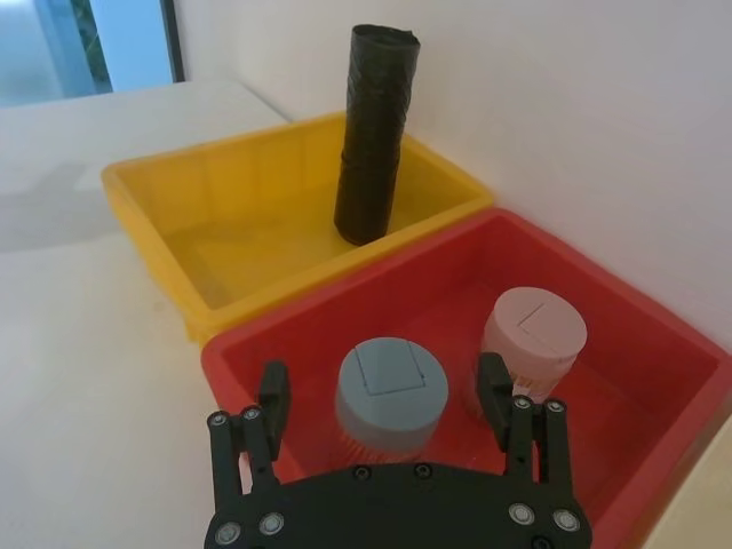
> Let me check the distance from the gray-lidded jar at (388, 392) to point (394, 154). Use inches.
Close to 7.9 inches.
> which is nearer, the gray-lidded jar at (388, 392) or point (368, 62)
the gray-lidded jar at (388, 392)
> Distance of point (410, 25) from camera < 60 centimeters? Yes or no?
yes
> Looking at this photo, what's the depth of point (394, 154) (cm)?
That's 33.7 centimeters.
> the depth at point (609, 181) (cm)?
It's about 28.1 centimeters away.
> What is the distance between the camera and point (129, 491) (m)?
Roughly 0.243 meters.
